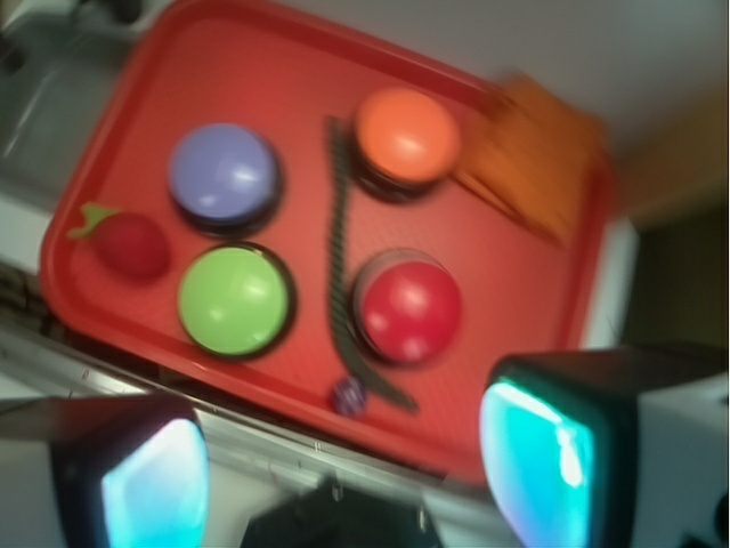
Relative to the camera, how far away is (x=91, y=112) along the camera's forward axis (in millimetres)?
322

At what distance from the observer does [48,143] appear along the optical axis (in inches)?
12.20

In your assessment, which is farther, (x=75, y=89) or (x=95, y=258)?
(x=75, y=89)

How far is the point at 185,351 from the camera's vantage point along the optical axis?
0.263 meters

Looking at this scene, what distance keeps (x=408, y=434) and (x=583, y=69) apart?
0.302 meters

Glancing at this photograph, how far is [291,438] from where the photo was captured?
258mm

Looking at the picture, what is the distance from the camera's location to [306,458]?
256 mm

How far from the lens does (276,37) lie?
304 mm

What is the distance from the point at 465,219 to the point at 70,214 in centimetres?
29.9

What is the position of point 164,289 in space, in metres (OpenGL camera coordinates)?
(-0.133, -0.007, -0.272)

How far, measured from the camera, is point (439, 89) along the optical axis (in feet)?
1.005

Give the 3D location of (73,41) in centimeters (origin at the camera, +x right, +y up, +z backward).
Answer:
(-24.5, 21.3, -30.6)

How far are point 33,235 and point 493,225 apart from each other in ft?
1.168

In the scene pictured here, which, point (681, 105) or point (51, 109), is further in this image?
point (51, 109)

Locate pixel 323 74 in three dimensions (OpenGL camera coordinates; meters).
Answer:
(-0.019, 0.168, -0.303)

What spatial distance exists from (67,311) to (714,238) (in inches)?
20.98

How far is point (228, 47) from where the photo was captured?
0.299 meters

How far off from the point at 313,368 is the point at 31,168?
29.9 centimetres

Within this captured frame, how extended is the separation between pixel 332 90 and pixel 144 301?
220 millimetres

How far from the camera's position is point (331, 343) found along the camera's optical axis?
27.5 centimetres
